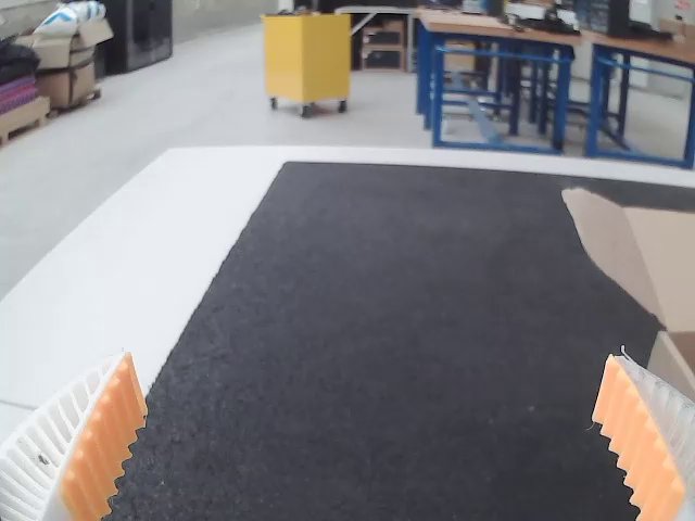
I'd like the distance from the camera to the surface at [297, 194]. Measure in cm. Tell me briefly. Around 81.9 centimeters.
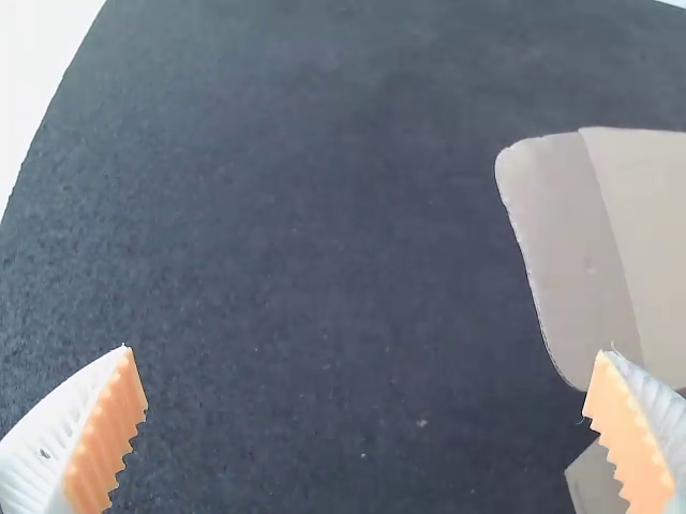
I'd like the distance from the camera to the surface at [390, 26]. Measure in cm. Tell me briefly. Around 55.5 centimeters.
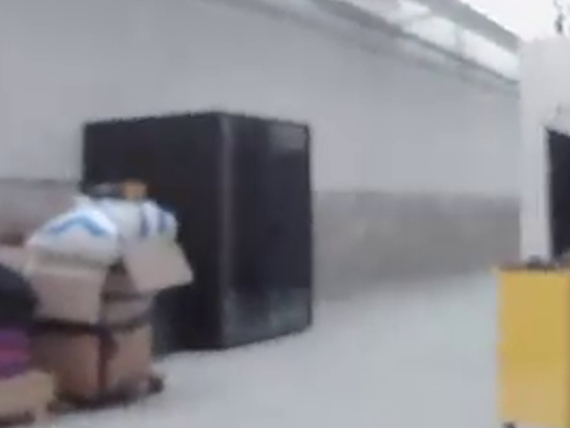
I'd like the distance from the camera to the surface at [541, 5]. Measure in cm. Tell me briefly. Around 566.2 centimeters.
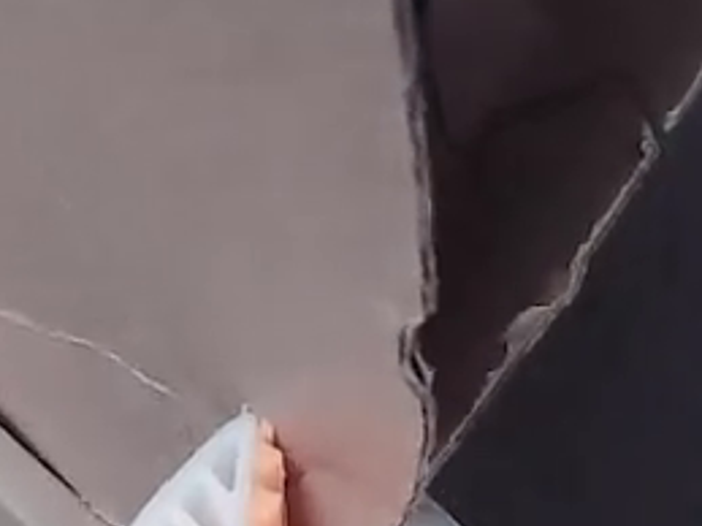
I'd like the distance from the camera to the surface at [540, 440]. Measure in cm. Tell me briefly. Around 27.4 centimeters.
